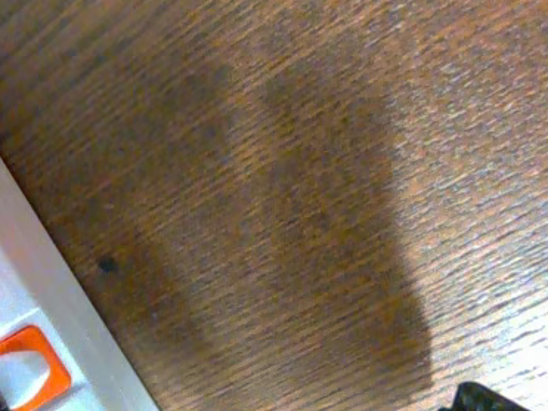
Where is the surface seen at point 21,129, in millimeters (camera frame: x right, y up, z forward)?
(-62, 19, 111)

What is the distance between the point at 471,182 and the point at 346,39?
40 mm

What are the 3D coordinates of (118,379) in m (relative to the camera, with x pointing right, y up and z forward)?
(-0.037, -0.041, 0.109)

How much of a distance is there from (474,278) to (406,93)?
0.043m

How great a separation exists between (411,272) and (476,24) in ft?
0.175

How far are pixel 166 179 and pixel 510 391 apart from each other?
0.093 meters

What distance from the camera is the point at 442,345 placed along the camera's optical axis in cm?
11.3

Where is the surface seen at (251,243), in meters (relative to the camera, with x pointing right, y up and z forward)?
(-0.005, -0.009, 0.112)

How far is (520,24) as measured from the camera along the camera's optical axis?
4.01 inches

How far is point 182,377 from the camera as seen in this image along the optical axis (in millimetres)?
118

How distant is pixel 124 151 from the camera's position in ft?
0.362

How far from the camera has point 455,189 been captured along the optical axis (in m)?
0.108

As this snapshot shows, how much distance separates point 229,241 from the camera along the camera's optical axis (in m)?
0.112

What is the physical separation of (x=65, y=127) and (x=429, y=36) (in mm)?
83

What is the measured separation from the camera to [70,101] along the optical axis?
4.30 inches

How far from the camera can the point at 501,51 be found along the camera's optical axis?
0.103 metres

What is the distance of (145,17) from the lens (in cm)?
10.4

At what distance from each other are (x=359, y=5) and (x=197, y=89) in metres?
0.038
